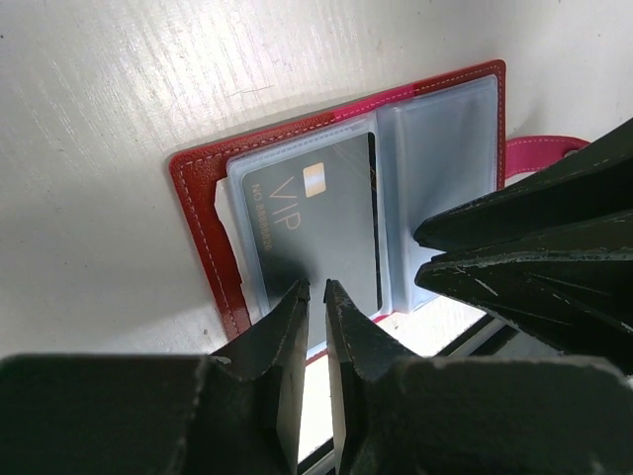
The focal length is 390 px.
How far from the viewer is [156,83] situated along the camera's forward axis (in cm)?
10.9

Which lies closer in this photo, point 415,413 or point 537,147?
point 415,413

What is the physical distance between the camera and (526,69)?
0.629 feet

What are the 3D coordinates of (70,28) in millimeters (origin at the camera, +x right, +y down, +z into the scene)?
(-61, -53, 95)

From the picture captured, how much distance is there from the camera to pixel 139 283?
124mm

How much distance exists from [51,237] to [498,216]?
0.153m

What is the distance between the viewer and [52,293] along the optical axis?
0.111 meters

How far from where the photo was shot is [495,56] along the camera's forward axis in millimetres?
177

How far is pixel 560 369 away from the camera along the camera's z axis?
0.107 ft

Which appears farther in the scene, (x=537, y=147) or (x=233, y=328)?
(x=537, y=147)

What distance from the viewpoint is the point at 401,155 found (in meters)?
0.154

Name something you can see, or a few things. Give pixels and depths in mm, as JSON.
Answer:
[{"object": "dark grey credit card", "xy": [316, 213], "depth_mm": 147}]

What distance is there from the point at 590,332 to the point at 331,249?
10.0cm

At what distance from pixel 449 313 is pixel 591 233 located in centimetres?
11.5

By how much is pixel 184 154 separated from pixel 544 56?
0.615 feet

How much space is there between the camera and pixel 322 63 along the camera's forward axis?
13.4 cm

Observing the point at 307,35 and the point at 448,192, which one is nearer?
the point at 307,35

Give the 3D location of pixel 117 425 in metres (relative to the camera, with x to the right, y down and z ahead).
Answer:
(-0.016, 0.014, 0.030)
